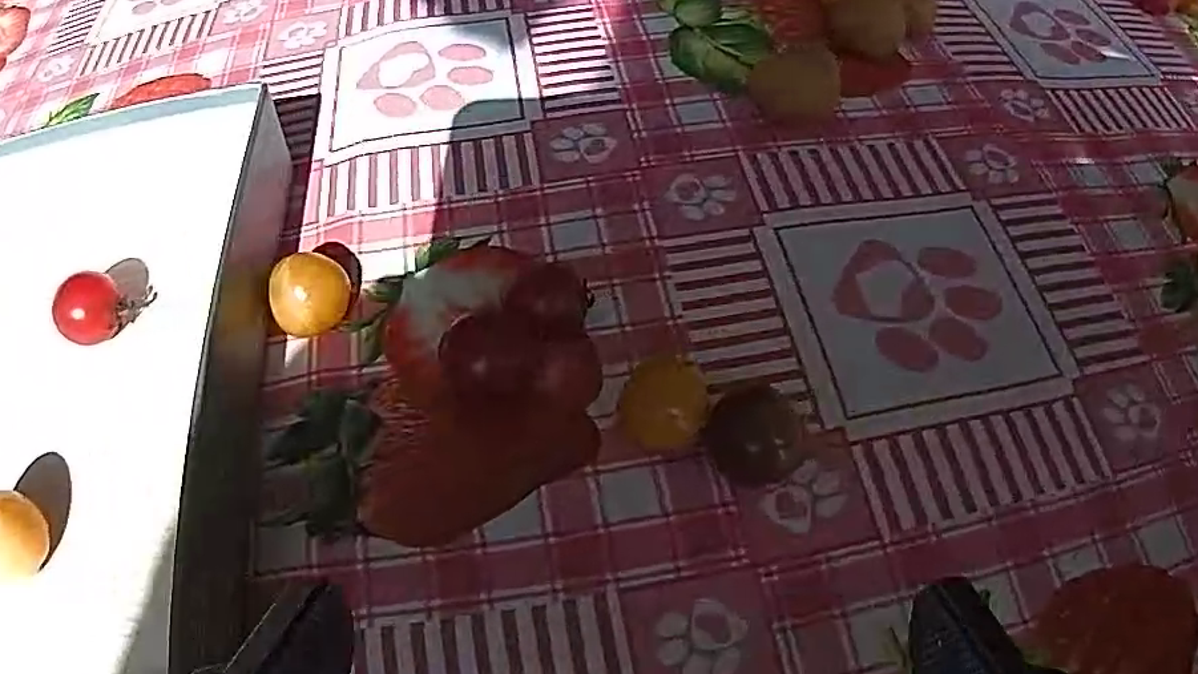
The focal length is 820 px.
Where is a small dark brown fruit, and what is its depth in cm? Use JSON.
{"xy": [750, 436], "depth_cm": 17.0}
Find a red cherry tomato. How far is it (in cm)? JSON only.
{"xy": [85, 310], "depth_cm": 18.5}
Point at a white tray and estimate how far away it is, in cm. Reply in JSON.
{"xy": [181, 201], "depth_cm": 22.6}
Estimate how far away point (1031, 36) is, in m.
0.281
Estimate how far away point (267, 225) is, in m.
0.207
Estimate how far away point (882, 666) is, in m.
0.156
